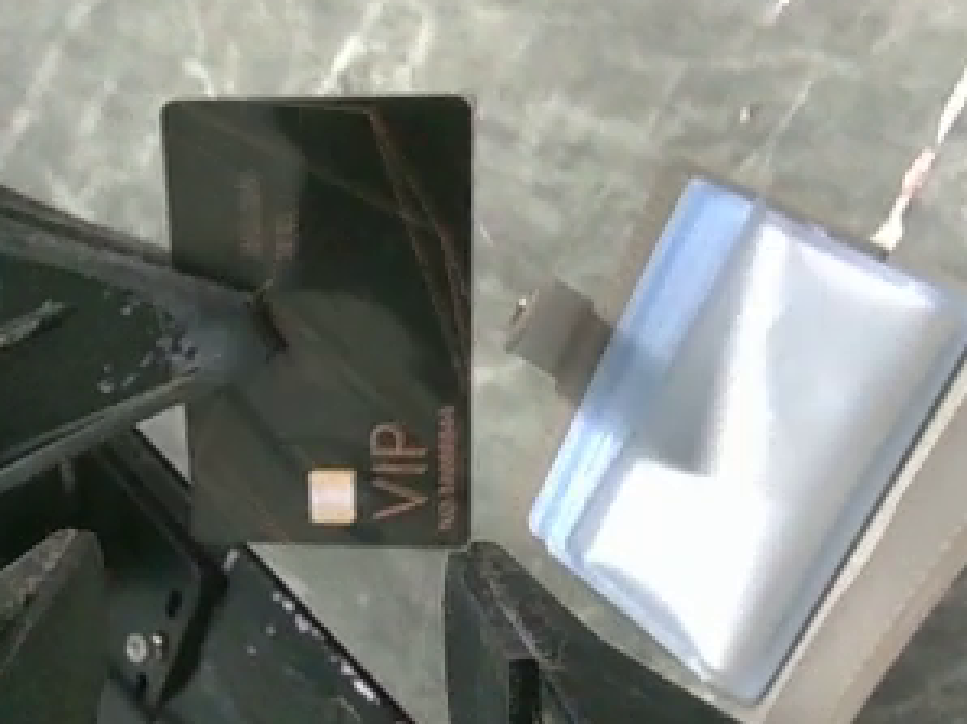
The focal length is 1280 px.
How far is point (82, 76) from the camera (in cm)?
51.0
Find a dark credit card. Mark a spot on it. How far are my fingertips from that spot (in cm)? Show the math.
Where the fingertips would meet: at (296, 554), depth ~ 14.9 cm
Dark credit card: at (332, 206), depth ~ 22.0 cm
Forward = object depth - fingertip depth = 22.0 - 14.9 = 7.1 cm
Right of the fingertips ~ 0.5 cm
Down from the fingertips ~ -5.2 cm
Distance = sqrt(forward**2 + right**2 + down**2) = sqrt(7.1**2 + 0.5**2 + (-5.2)**2) = 8.8 cm
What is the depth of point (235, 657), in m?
0.414
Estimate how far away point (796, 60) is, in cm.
28.4
